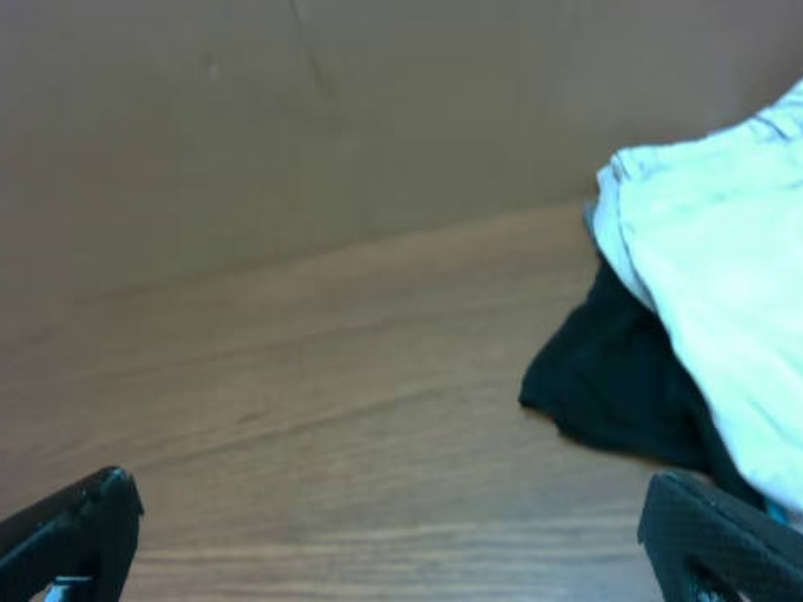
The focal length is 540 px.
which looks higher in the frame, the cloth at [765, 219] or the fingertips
the cloth at [765, 219]
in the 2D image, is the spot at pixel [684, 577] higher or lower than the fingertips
lower
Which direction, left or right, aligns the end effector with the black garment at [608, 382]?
right
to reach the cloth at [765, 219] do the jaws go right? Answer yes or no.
yes
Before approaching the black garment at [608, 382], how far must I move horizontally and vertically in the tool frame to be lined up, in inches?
6.0 to the right, 5.5 down
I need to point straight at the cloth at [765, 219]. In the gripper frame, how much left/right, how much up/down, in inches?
10.8 to the right, 1.6 down
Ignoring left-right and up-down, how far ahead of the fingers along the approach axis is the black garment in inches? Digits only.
9.9
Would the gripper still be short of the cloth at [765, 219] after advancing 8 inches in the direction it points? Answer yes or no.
yes
